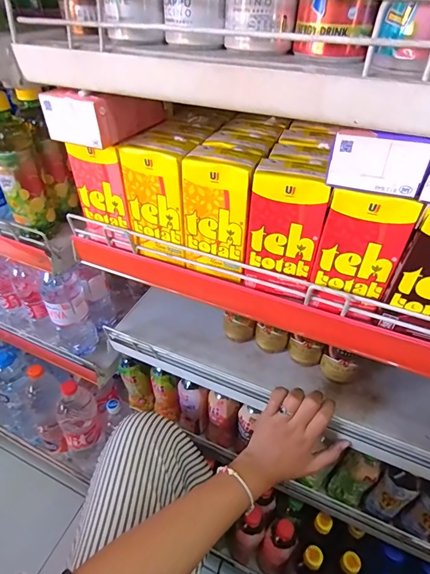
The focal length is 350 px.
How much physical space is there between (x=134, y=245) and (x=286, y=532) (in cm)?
60.8

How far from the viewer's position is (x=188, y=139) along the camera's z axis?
0.347 m

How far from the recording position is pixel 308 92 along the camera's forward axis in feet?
0.749

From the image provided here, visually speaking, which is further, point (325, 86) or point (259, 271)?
point (259, 271)

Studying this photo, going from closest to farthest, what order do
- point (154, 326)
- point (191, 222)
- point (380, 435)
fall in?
1. point (191, 222)
2. point (380, 435)
3. point (154, 326)

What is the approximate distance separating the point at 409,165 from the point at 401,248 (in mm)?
68

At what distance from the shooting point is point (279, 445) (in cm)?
44.3

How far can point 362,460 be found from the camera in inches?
20.52

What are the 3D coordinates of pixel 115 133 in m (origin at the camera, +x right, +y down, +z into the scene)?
(-0.093, -0.144, 0.325)

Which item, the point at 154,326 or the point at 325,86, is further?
the point at 154,326

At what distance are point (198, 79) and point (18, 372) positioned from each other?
88.7 cm

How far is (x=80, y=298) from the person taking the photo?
644mm

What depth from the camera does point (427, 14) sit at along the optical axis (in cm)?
20.0

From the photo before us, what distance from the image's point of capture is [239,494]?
0.425 metres

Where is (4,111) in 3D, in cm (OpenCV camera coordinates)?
(-25.4, -21.1, 41.8)

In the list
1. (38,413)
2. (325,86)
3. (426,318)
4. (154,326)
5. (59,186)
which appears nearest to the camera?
(325,86)

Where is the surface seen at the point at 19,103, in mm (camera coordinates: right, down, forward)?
(-261, -244, 462)

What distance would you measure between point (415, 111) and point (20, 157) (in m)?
0.432

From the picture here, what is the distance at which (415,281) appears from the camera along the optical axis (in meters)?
0.284

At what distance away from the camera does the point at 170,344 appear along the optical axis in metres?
0.555

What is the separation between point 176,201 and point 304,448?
339 mm

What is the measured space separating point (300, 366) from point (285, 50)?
417mm

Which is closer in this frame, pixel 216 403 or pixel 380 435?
pixel 380 435
